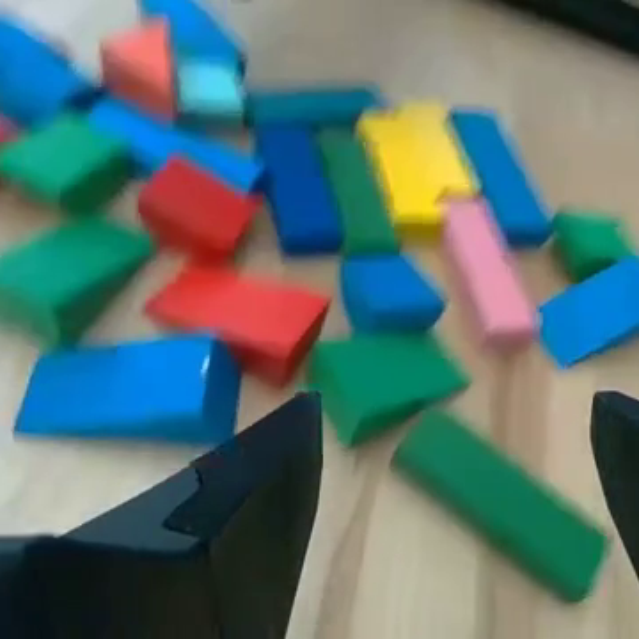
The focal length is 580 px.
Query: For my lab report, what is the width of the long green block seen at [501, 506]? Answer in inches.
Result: 1.0in
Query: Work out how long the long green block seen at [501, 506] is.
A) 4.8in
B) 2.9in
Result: B
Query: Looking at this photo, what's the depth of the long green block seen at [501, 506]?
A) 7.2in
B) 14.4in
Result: A
